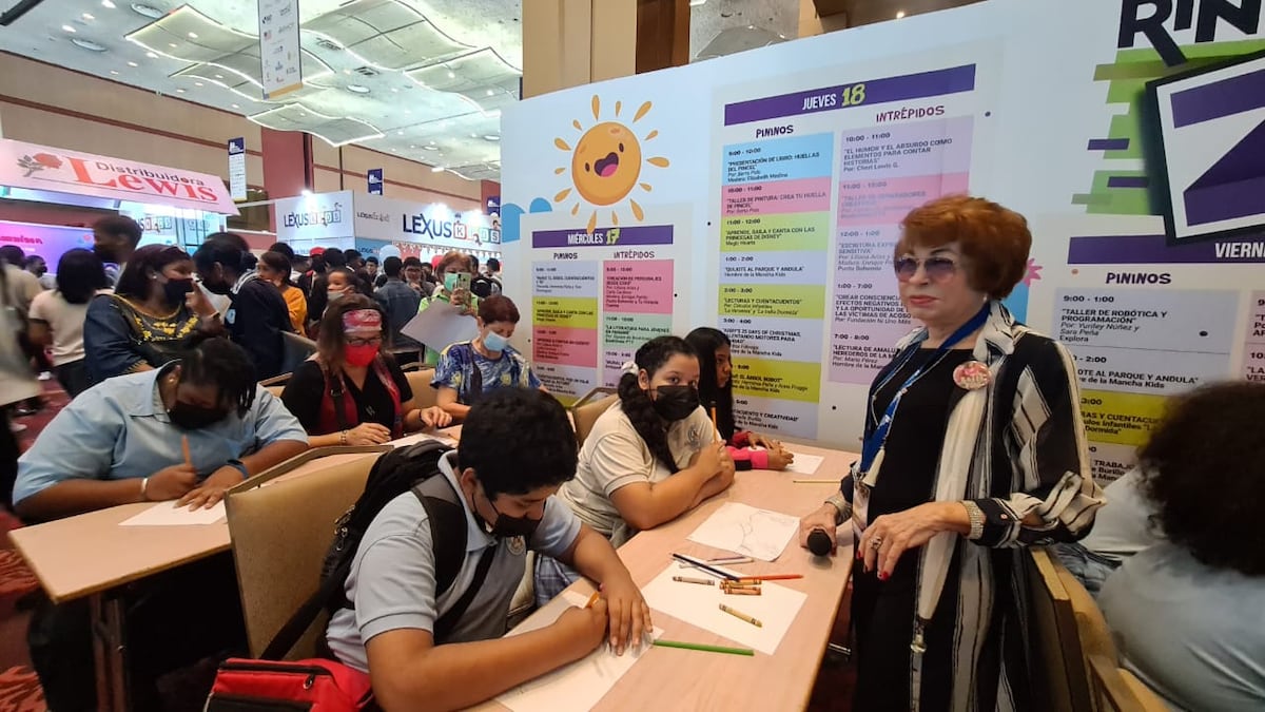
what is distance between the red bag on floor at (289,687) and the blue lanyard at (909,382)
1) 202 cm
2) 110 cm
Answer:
2) 110 cm
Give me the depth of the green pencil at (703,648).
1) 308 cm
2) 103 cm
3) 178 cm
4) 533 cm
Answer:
2) 103 cm
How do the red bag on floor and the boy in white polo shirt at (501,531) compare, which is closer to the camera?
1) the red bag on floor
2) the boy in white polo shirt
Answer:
1) the red bag on floor
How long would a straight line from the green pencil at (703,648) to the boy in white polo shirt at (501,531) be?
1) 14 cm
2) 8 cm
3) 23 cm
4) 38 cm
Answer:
4) 38 cm
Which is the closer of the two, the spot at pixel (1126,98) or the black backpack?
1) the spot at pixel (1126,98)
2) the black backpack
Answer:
2) the black backpack
